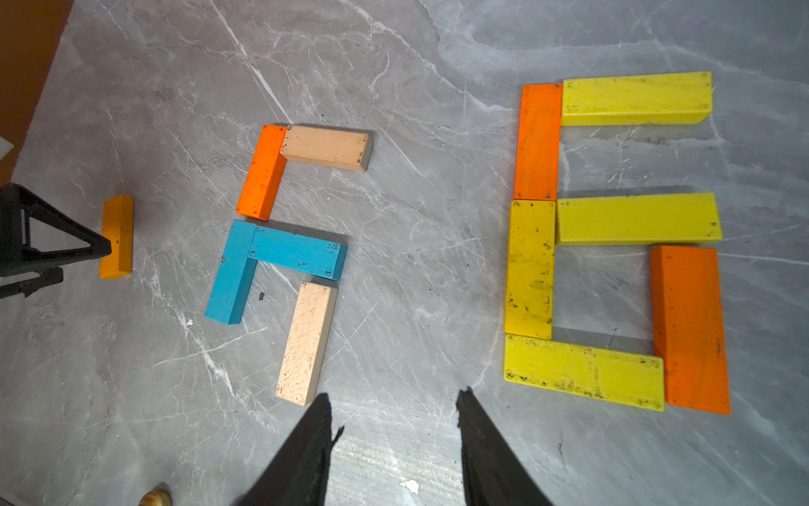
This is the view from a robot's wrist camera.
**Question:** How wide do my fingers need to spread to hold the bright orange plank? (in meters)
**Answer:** 0.032 m

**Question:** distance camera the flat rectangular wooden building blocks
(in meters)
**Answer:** 0.188 m

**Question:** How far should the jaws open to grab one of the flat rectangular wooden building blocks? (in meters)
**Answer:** 0.031 m

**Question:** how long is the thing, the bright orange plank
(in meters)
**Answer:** 0.089 m

